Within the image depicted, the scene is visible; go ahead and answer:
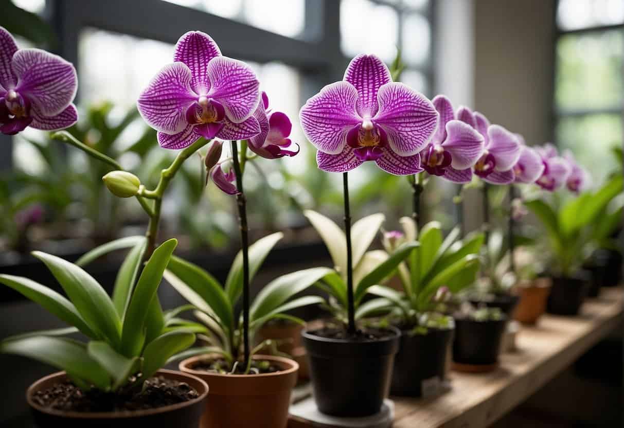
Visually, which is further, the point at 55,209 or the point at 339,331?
the point at 55,209

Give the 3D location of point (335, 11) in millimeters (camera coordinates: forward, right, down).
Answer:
(3070, 115, -1002)

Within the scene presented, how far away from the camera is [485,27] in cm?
400

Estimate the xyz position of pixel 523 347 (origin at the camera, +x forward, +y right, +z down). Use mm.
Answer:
(1582, 539, 340)

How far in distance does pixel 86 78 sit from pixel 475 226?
8.22 ft

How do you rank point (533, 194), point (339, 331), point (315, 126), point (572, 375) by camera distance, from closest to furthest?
point (315, 126), point (339, 331), point (533, 194), point (572, 375)

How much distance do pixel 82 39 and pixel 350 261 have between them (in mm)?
1677

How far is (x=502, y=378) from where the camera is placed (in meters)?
1.30

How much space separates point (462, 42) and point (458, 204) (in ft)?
8.93

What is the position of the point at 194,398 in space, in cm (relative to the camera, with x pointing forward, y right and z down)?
(76, -14, 23)

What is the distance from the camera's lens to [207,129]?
74cm

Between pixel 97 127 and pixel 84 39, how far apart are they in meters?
0.55

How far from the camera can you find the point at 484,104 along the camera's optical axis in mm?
3992

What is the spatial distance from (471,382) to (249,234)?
1.23 m

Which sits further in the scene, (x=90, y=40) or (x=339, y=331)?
(x=90, y=40)

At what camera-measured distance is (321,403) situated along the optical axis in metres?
0.98

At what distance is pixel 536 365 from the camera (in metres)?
1.41

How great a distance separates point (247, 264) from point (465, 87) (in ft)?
11.0

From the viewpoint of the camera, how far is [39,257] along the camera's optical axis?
77cm

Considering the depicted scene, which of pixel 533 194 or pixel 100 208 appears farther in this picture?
pixel 100 208

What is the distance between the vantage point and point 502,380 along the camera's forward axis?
4.20ft

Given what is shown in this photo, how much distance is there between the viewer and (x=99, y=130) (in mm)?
1848

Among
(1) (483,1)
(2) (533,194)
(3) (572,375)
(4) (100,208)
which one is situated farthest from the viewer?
(1) (483,1)
